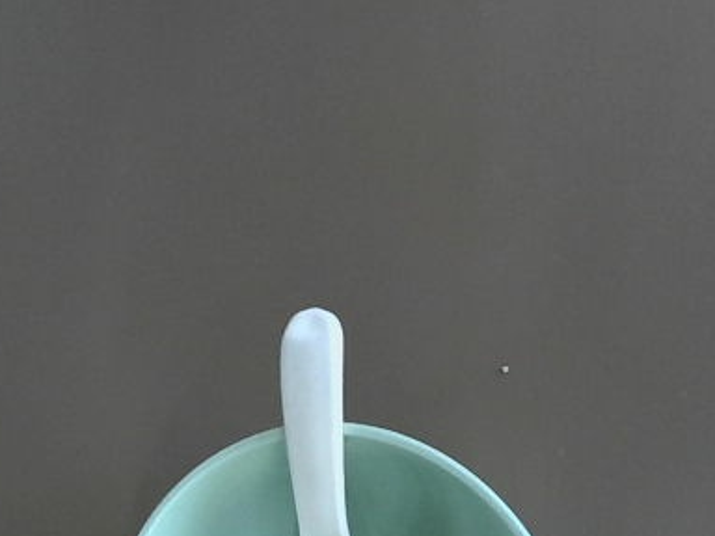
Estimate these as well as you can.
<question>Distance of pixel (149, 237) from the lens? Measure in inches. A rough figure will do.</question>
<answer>About 13 inches</answer>
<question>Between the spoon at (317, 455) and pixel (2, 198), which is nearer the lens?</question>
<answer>The spoon at (317, 455)</answer>
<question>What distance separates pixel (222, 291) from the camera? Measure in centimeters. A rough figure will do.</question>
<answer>About 31 centimeters</answer>
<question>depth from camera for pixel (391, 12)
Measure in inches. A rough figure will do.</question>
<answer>About 12 inches</answer>
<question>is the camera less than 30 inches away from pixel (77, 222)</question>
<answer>Yes</answer>
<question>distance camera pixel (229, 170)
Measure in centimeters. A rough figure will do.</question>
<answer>About 32 centimeters</answer>
